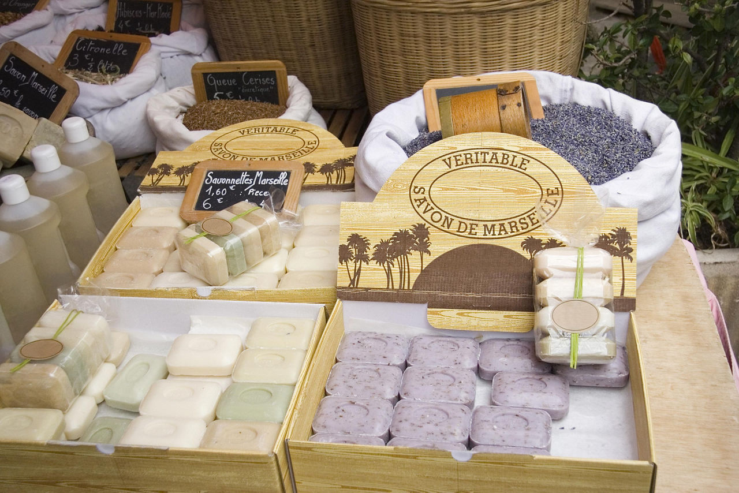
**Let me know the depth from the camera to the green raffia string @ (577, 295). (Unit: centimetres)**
110.7 cm

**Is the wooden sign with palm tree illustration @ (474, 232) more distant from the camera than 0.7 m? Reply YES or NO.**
YES

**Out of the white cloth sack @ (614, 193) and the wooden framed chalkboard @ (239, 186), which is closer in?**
the white cloth sack

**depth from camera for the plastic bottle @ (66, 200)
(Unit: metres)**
1.385 m

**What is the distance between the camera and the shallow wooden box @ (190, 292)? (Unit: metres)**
1.246 m

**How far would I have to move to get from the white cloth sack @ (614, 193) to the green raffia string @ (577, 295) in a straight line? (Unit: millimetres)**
159 mm

